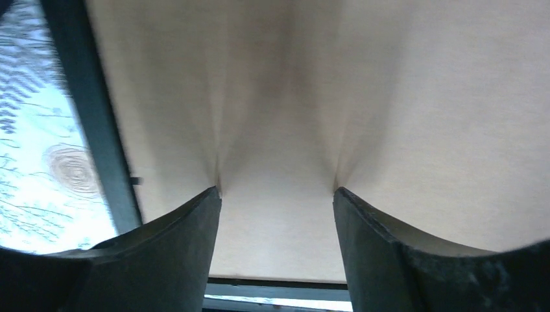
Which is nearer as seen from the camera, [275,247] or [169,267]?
[169,267]

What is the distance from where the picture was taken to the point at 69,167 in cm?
16.0

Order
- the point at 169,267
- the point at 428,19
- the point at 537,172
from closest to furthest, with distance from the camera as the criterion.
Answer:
1. the point at 169,267
2. the point at 428,19
3. the point at 537,172

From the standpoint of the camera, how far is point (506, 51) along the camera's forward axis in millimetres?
121

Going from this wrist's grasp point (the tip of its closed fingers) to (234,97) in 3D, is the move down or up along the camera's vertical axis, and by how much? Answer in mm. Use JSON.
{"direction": "up", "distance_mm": 48}

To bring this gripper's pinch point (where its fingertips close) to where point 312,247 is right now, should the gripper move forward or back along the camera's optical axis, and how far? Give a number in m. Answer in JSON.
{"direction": "forward", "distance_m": 0.037}

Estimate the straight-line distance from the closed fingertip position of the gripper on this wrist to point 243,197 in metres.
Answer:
0.025

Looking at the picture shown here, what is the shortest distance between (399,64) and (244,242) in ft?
0.449

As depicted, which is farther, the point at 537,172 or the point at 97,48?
the point at 537,172

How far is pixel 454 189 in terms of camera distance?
15.8cm

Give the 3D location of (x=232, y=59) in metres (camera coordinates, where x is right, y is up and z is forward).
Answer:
(-0.020, 0.044, 0.124)

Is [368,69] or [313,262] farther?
[313,262]

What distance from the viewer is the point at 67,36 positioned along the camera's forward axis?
117 millimetres

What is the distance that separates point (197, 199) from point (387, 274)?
8.1 cm

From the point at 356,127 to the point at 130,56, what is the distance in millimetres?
108

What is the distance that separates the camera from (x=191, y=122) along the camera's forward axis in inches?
5.30

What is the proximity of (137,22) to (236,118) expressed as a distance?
57mm

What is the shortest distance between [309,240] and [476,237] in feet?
0.356

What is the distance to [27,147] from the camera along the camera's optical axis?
15.3 centimetres

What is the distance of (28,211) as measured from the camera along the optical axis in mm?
179

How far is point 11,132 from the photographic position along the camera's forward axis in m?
0.148

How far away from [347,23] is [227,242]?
144 mm

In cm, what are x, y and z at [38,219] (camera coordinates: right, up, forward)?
(-15.8, -4.0, 18.3)

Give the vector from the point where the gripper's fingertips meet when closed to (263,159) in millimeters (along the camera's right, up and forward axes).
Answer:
(-7, 18, 1)

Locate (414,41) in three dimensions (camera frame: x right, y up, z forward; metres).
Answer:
(0.058, 0.050, 0.119)

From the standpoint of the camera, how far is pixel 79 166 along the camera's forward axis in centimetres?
16.0

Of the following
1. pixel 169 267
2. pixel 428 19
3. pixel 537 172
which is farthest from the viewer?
pixel 537 172
